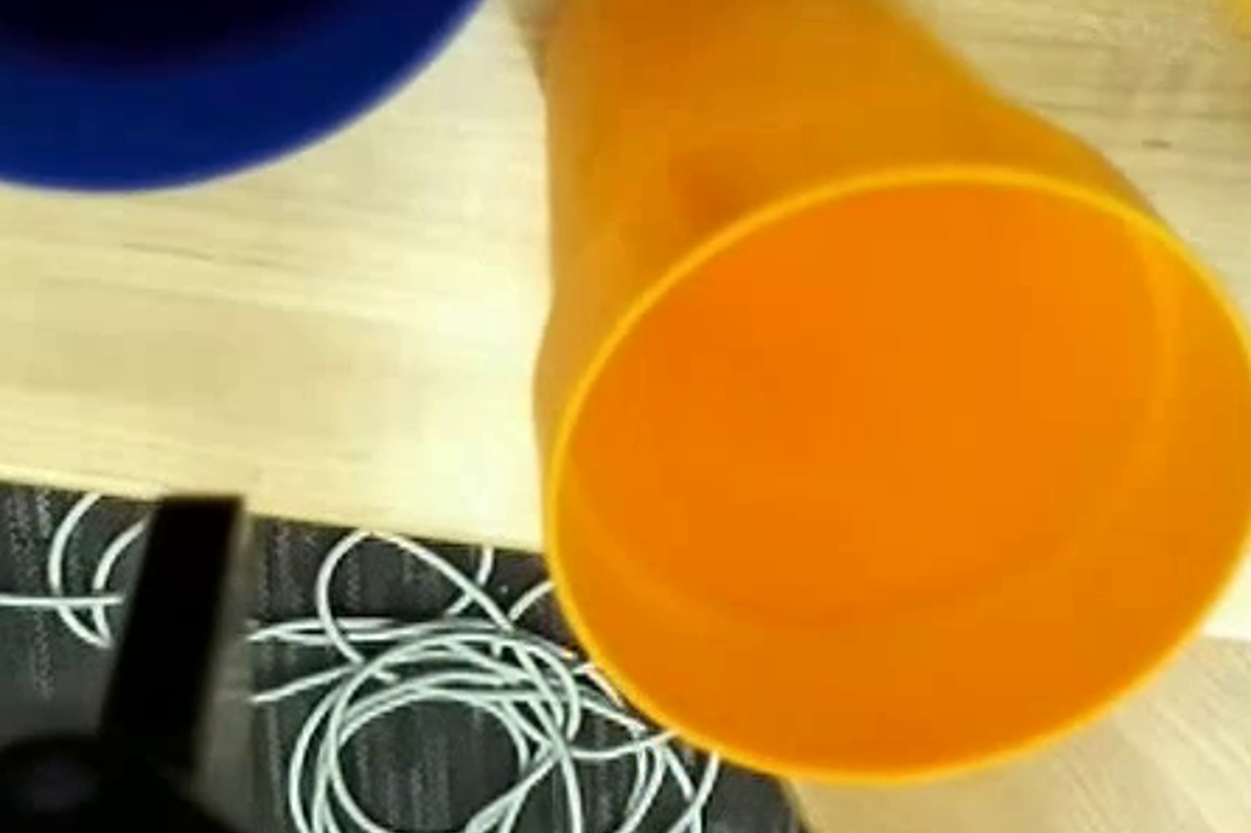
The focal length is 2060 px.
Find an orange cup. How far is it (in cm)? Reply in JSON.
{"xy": [904, 427], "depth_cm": 30.3}
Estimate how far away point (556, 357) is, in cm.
25.5
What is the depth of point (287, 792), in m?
1.717
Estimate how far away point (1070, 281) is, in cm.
27.6
